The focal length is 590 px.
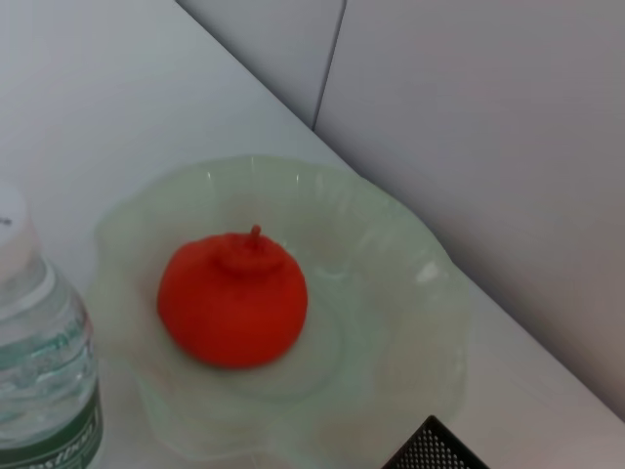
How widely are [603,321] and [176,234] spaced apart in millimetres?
279

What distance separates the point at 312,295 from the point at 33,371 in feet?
0.69

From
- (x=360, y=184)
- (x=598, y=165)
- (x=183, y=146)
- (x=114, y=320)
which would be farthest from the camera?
(x=183, y=146)

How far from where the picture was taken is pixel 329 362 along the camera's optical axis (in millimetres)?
363

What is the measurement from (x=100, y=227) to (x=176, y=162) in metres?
0.14

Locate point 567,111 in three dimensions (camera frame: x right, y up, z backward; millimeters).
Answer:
(147, 74, -354)

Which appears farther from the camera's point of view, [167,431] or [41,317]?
[167,431]

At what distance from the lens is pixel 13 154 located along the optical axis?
0.43 meters

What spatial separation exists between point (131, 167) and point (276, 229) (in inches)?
5.05

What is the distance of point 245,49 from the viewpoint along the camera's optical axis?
58.1 centimetres

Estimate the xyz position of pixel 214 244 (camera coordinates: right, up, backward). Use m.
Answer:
(-0.058, -0.005, -0.327)

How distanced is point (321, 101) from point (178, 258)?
0.792 ft

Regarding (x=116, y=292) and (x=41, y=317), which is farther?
(x=116, y=292)

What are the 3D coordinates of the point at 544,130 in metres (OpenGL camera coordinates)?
(0.140, 0.065, -0.369)

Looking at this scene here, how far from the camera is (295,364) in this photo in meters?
0.36

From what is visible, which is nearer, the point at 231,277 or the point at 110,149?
the point at 231,277

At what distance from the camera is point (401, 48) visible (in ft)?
1.42

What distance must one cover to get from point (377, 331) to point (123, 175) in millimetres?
220

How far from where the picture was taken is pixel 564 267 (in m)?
0.39

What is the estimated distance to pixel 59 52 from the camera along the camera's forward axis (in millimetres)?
525

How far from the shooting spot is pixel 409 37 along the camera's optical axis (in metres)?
0.42

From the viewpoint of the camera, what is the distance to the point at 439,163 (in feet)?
1.46

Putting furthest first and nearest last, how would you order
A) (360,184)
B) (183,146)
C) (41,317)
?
(183,146), (360,184), (41,317)
